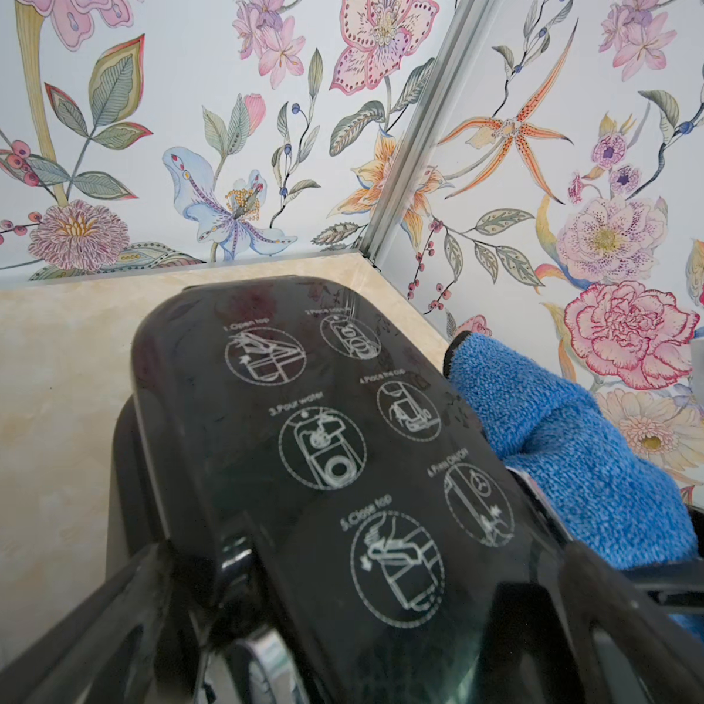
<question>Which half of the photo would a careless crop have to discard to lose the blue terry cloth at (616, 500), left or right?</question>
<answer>Right.</answer>
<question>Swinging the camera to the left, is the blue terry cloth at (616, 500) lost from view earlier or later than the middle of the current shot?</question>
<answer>Earlier.</answer>
